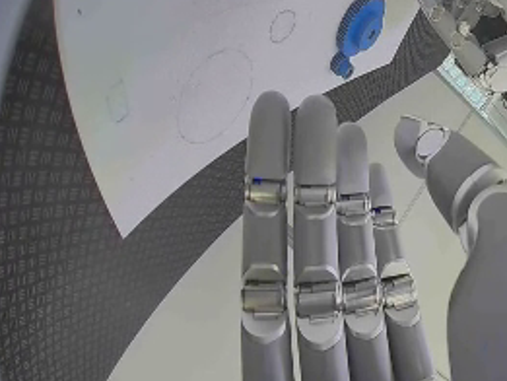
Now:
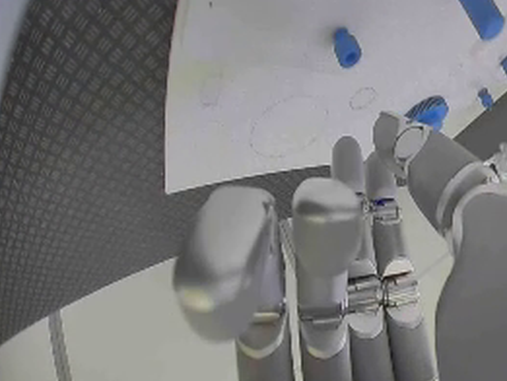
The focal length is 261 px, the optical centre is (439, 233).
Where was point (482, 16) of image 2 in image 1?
out of view
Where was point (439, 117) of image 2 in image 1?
[378, 14]
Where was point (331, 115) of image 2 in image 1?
[255, 61]
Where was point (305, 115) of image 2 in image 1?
[227, 74]
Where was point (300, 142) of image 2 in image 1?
[234, 107]
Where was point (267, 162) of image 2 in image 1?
[208, 146]
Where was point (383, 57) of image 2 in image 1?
out of view
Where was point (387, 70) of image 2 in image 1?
out of view
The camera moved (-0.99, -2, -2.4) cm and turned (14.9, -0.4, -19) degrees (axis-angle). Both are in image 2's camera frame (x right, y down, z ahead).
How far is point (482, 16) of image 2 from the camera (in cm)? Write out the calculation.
Match in image 1: out of view, so can't triangulate
Depth by eye ~ 12.2 cm
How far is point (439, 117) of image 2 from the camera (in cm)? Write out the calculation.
Match in image 1: (378, 14)
Lens distortion: too large to triangulate
Depth by eye ~ 29.0 cm
